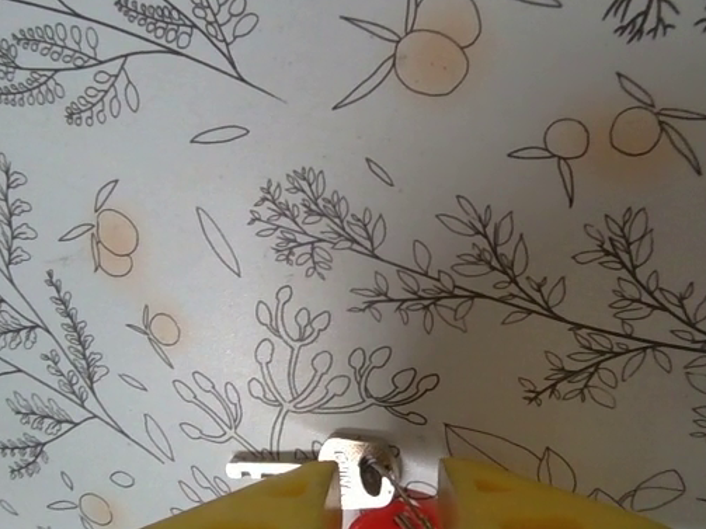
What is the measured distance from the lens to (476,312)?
0.088 m

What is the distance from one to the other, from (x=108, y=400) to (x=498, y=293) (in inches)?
3.37

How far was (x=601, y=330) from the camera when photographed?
0.083m

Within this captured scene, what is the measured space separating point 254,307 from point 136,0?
55 mm

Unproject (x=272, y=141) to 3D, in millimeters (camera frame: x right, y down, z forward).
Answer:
(-13, -20, 91)

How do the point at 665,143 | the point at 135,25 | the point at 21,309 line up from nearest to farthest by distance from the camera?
the point at 665,143 < the point at 135,25 < the point at 21,309

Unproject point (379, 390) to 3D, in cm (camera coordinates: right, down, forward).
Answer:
(0.5, 2.3, 9.8)

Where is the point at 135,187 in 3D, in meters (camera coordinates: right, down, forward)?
(-0.039, -0.014, 0.102)

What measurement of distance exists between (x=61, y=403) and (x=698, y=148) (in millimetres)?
132

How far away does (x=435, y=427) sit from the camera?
0.316 ft

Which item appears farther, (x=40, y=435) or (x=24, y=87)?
(x=40, y=435)

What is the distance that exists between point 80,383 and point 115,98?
6.1 cm

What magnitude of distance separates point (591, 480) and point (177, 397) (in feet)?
0.263

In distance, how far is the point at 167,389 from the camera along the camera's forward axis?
113 millimetres

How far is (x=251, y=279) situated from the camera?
0.100m

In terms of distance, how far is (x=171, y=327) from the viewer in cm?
10.8

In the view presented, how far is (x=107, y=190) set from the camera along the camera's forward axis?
10.4cm

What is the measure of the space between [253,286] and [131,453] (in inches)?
2.08

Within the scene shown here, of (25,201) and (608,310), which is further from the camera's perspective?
(25,201)

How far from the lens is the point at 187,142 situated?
0.316ft

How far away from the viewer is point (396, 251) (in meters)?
0.090

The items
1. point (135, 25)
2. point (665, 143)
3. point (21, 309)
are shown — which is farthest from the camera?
point (21, 309)

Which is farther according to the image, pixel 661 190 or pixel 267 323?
pixel 267 323
